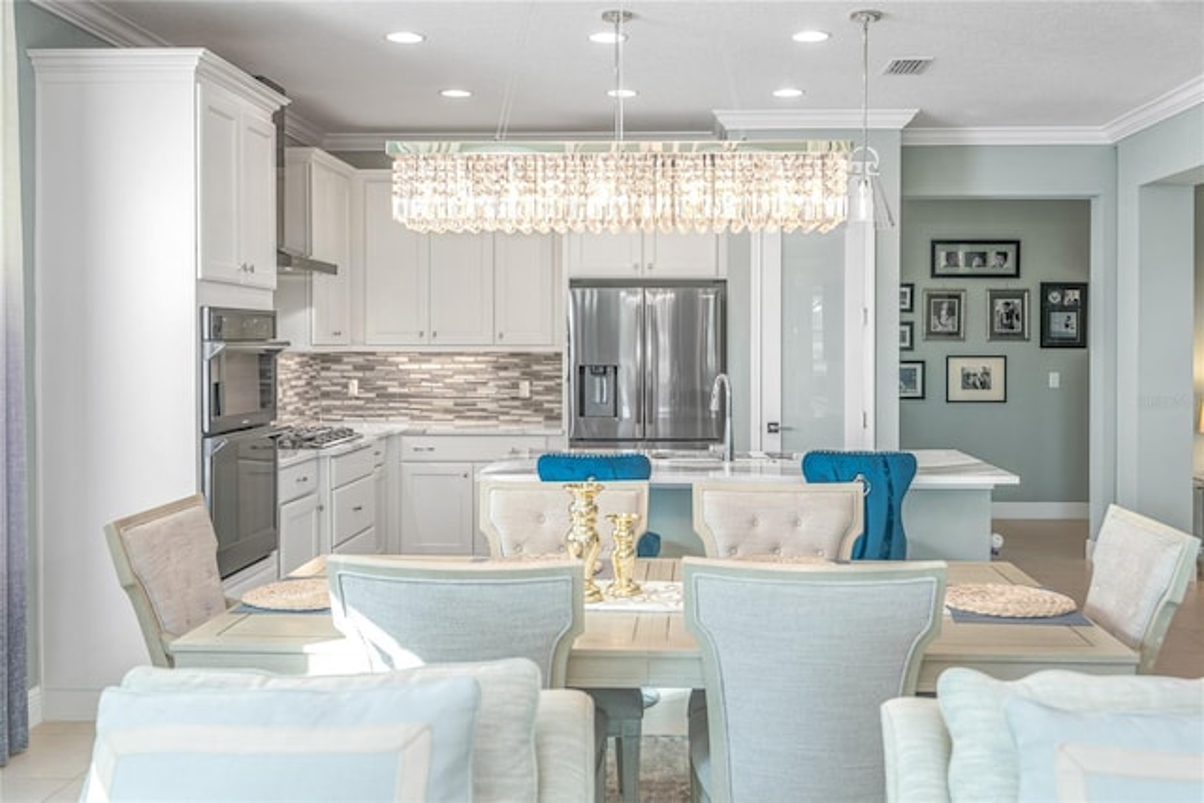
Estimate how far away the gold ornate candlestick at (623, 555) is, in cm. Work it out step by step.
Opposite edges: (623, 512), (624, 597)
Actual size ≈ 21.7 cm
Size in the image = √((624 - 623)² + (597 - 512)²) = 85 px
Focal length ≈ 1240 px
Depth = focal length × actual size / size in the image = 1240 × 21.7 / 85 = 316.6 cm
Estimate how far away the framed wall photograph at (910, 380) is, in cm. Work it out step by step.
Opposite edges: (912, 360), (911, 399)
Actual size ≈ 29.4 cm
Size in the image = √((912 - 911)² + (399 - 360)²) = 39 px
Depth = focal length × actual size / size in the image = 1240 × 29.4 / 39 = 934.8 cm
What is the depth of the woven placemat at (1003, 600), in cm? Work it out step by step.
Opposite edges: (944, 598), (1077, 605)
Actual size ≈ 32.1 cm
Size in the image = √((1077 - 944)² + (605 - 598)²) = 133 px
Depth = focal length × actual size / size in the image = 1240 × 32.1 / 133 = 299.3 cm
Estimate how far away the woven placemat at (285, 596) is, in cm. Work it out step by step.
Opposite edges: (240, 598), (329, 595)
Actual size ≈ 22.4 cm
Size in the image = √((329 - 240)² + (598 - 595)²) = 89 px
Depth = focal length × actual size / size in the image = 1240 × 22.4 / 89 = 312.1 cm
